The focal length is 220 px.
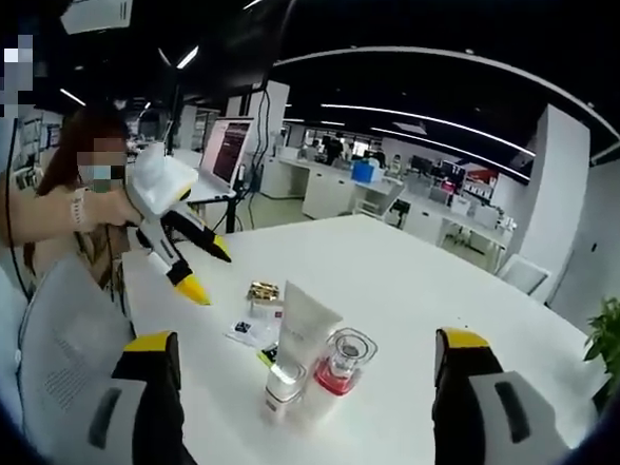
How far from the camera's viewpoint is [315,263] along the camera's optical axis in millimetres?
624

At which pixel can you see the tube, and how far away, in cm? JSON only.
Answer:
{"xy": [309, 317], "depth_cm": 18.0}

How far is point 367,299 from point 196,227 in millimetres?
403

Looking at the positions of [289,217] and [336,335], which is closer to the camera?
[336,335]

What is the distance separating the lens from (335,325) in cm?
16.8

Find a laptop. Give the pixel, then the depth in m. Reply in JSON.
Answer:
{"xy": [233, 146], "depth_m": 0.638}

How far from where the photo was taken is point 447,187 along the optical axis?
12.904 ft

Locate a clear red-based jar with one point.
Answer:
(342, 363)

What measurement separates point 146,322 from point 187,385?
148 millimetres

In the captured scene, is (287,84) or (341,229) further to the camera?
(287,84)

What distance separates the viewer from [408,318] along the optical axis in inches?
17.72

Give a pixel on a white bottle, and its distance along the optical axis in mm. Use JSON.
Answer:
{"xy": [282, 386], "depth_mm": 166}

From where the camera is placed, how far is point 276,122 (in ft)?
13.155

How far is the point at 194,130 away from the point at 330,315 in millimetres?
5567

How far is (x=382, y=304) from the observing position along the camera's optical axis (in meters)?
0.494

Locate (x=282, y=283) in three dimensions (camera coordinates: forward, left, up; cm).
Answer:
(50.4, 6.5, -11.7)

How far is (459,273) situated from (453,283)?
125 millimetres

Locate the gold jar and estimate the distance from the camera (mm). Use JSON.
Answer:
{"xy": [263, 291], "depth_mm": 457}

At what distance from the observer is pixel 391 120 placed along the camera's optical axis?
462.9 centimetres

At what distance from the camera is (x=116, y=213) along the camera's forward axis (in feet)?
0.675

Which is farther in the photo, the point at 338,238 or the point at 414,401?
the point at 338,238

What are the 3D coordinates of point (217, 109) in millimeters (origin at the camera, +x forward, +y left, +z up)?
(4330, 2152, 2911)

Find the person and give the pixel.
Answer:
[72,209]
